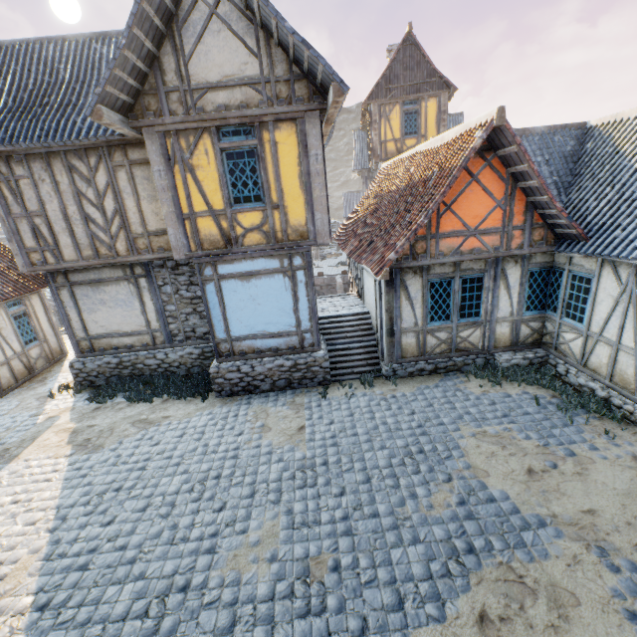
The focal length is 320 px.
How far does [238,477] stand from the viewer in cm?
641

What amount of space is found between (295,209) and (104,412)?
7846 millimetres

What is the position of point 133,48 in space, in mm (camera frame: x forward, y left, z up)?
(6055, 3510, 5137)

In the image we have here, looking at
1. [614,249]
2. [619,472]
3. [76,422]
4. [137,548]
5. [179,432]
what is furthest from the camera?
[76,422]

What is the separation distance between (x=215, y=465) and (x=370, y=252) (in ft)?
21.3

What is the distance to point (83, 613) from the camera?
14.5 feet

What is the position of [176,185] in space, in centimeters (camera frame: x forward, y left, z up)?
(764, 340, 319)

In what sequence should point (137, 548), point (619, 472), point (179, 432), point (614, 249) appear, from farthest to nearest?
point (179, 432) > point (614, 249) > point (619, 472) > point (137, 548)

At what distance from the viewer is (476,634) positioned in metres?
3.80

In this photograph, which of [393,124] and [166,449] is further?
[393,124]

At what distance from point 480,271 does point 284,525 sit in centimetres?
749

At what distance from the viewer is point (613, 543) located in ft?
15.0

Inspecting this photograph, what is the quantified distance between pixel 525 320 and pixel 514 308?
57cm

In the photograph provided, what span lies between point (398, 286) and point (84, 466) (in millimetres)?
8596

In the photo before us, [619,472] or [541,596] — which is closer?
[541,596]

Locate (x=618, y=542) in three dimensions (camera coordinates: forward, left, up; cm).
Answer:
(458, -432, -323)

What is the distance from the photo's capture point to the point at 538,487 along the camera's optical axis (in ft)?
18.2

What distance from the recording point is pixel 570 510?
16.8 feet

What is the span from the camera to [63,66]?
8.55 metres

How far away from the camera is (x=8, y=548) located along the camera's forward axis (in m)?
5.43

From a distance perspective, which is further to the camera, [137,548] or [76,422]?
[76,422]

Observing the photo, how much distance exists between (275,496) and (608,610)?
479 centimetres

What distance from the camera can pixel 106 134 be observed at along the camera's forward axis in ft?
24.7
